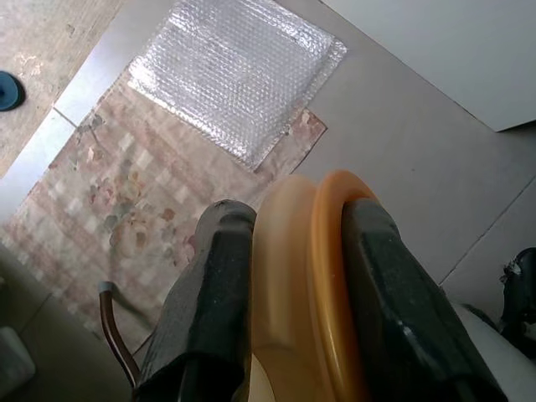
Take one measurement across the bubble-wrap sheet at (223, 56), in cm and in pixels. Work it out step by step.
Physical span ≈ 31.8 cm
Opposite edges: (167, 17), (298, 108)
Apparent span = √((298 − 167)² + (108 − 17)²) = 160 px
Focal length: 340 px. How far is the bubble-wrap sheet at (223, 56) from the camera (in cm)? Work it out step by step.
Depth = focal length × physical span / apparent span = 340 × 31.8 / 160 = 67.6 cm
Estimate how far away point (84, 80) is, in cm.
70.2
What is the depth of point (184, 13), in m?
0.660
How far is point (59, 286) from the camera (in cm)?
73.2
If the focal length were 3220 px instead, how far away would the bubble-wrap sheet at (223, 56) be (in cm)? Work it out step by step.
Depth = focal length × physical span / apparent span = 3220 × 31.8 / 160 = 640.0 cm
